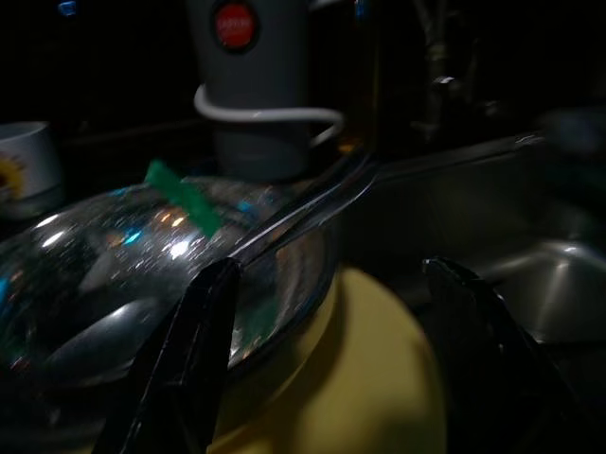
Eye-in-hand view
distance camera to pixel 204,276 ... 9 centimeters
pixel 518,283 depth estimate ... 57 centimeters
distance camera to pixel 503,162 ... 52 centimeters
